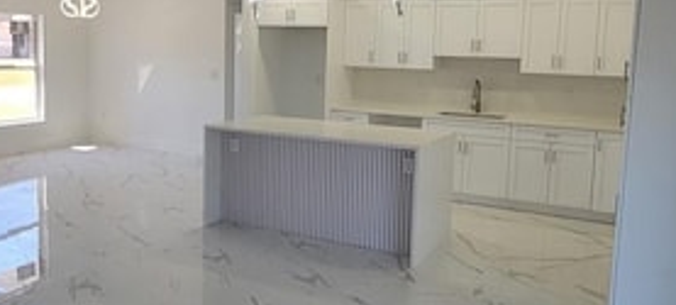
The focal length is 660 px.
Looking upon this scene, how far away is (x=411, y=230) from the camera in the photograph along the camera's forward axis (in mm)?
4716

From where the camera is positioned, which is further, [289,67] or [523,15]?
[289,67]

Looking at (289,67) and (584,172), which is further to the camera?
(289,67)

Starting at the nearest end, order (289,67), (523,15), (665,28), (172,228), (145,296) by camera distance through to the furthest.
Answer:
(665,28) → (145,296) → (172,228) → (523,15) → (289,67)

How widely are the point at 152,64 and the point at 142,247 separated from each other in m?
4.34

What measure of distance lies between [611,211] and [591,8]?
5.78 ft

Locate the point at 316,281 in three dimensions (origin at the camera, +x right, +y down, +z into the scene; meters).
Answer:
(-0.16, 0.82, 4.24)

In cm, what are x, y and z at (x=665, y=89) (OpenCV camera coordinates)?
(150, -30, 317)

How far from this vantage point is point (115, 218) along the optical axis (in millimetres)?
5421

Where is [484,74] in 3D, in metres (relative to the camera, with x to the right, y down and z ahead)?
(1.45, -0.80, 6.75)

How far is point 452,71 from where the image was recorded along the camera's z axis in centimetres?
689

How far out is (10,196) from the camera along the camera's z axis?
602 centimetres

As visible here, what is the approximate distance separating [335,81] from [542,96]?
2.06 m

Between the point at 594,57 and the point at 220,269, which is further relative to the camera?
the point at 594,57

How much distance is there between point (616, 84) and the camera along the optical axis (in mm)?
6314

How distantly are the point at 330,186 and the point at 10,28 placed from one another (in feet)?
17.5

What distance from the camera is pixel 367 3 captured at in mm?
6825

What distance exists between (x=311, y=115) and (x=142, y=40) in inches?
104

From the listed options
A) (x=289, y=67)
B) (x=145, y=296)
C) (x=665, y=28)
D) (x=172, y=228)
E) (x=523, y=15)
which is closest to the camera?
(x=665, y=28)

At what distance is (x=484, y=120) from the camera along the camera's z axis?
6221mm

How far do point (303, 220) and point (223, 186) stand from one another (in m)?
0.76

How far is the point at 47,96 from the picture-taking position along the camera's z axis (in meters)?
8.43

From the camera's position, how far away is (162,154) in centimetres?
831
